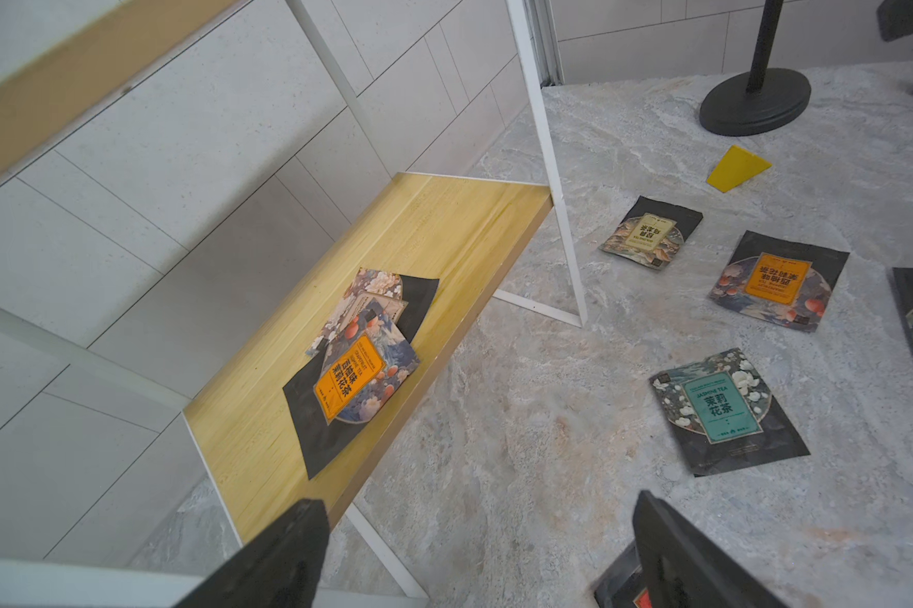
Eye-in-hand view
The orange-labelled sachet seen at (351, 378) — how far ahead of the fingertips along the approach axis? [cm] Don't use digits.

twelve centimetres

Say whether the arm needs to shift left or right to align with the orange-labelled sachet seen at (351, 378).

left

